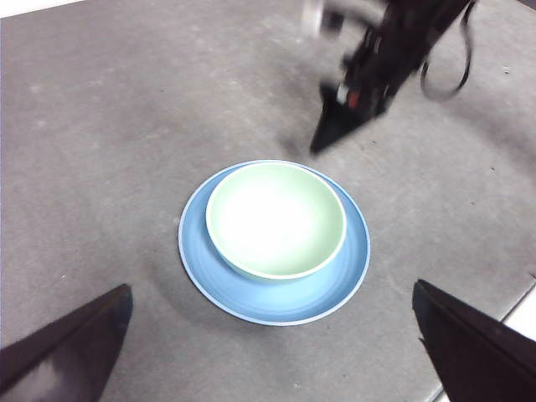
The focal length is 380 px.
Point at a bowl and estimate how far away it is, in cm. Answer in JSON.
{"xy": [276, 218], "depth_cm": 43.5}
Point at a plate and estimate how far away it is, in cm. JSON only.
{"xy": [347, 271], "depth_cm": 39.9}
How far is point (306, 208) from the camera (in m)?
0.435
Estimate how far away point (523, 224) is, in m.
0.474
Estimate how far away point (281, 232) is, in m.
0.428
